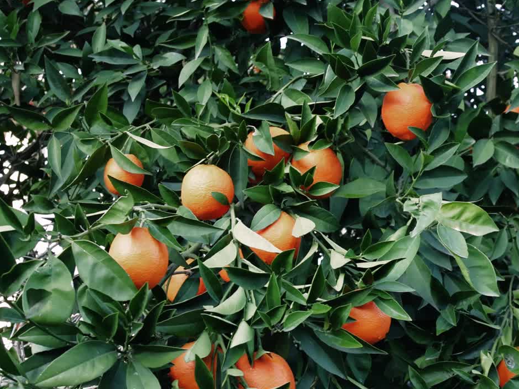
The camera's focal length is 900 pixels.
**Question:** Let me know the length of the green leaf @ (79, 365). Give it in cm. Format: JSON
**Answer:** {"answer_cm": 9.6}

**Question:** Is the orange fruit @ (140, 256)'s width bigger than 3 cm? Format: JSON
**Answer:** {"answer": true}

